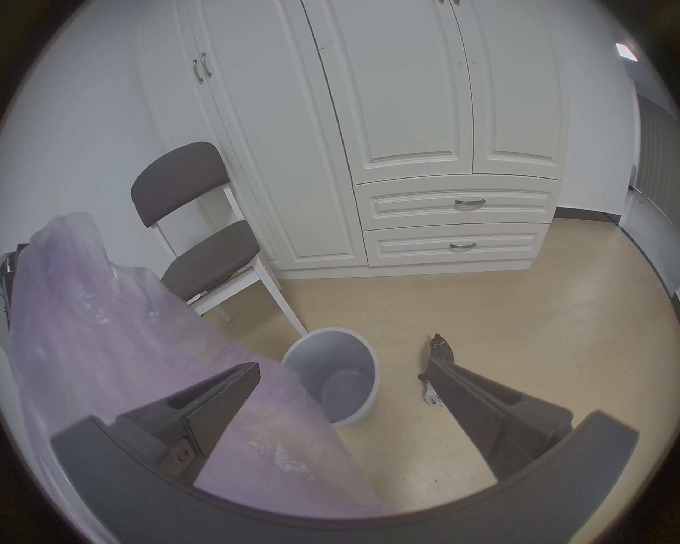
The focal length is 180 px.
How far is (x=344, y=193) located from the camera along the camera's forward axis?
616 mm

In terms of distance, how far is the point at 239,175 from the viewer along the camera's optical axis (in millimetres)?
620

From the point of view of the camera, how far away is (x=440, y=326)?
1.986 ft

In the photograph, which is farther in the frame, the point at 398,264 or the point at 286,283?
the point at 286,283

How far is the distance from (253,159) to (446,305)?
3.035ft

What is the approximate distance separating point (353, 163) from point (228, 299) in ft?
3.364

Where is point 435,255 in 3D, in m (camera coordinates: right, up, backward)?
(0.394, 0.072, -0.707)

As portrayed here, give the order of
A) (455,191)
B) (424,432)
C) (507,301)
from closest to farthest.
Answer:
(424,432) → (455,191) → (507,301)

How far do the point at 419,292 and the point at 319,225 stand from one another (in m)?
0.501

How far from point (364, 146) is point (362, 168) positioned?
0.069m

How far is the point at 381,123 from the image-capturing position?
438mm

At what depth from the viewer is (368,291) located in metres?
0.827

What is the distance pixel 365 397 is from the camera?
1.612 ft

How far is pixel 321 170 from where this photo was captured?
1.874 ft

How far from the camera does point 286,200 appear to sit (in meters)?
0.675

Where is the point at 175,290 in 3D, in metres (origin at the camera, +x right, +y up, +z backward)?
(-0.432, -0.046, -0.379)

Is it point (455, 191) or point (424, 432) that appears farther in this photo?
point (455, 191)

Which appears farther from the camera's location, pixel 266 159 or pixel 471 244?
pixel 471 244

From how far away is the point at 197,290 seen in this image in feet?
1.245

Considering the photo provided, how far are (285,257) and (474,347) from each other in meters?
0.881

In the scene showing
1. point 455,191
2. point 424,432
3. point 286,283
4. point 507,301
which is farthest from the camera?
point 286,283

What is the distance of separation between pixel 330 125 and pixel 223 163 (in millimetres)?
425

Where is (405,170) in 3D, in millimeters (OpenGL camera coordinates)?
(206, 323, -517)
